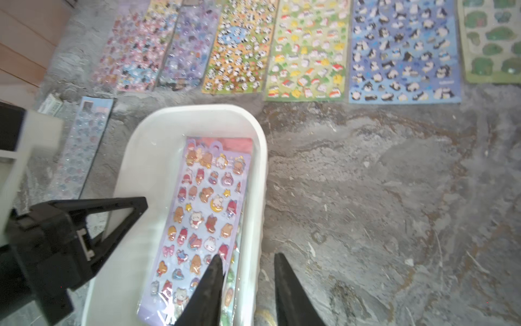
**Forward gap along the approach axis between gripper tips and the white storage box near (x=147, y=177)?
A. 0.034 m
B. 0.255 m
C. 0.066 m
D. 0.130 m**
D

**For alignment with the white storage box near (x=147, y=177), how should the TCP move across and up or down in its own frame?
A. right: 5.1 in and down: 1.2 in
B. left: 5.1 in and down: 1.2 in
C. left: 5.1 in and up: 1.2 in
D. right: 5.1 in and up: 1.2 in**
B

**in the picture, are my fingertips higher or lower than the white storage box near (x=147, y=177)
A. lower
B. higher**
A

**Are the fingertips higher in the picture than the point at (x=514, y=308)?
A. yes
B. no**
A

